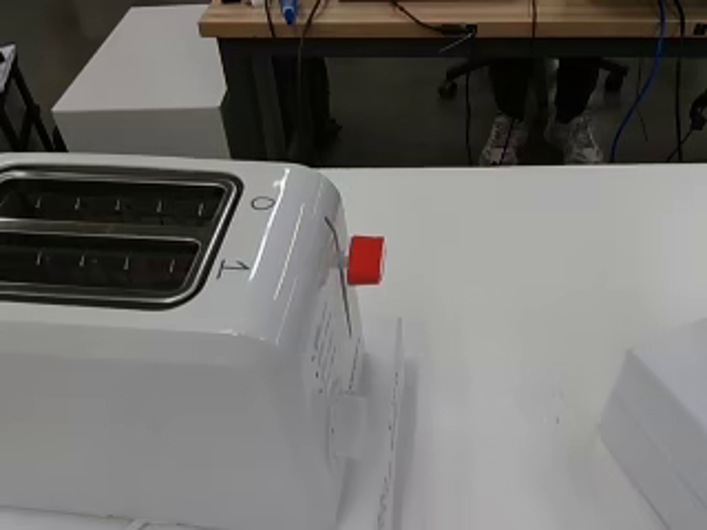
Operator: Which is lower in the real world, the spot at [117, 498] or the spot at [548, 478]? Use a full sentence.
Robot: The one that's lower is the spot at [548, 478].
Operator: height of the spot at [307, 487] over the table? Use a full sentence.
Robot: The spot at [307, 487] is 11.0 centimetres above the table.
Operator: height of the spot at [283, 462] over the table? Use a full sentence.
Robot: The spot at [283, 462] is 13.7 centimetres above the table.
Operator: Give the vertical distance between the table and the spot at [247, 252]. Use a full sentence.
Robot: Relative to the table, the height of the spot at [247, 252] is 23.5 centimetres.
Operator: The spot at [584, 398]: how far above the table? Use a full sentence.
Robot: Relative to the table, the height of the spot at [584, 398] is 0.0 centimetres.
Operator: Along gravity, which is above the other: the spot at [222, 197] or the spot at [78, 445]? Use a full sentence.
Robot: The one that's higher is the spot at [222, 197].
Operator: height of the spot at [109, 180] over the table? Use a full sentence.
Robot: The spot at [109, 180] is 23.2 centimetres above the table.
